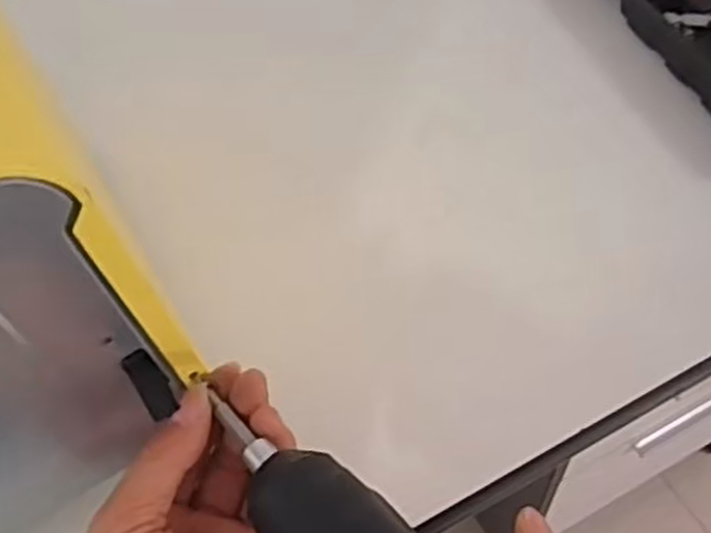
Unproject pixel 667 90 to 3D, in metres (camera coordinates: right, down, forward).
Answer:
(0.177, -0.098, 0.469)

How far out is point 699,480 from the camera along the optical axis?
1.156 meters

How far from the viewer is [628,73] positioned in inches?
18.89

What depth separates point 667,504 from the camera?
1147 millimetres

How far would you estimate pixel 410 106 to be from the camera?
1.562 feet

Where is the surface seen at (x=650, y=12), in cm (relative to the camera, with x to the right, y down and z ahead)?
(17.0, -14.4, 48.1)

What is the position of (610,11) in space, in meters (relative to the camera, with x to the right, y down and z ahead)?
(0.155, -0.151, 0.506)

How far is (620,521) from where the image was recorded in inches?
44.14

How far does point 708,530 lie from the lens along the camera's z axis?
112.6 centimetres

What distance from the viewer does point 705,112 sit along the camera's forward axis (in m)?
0.455

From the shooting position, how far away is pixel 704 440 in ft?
3.710

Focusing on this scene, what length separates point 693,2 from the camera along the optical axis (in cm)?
49.7
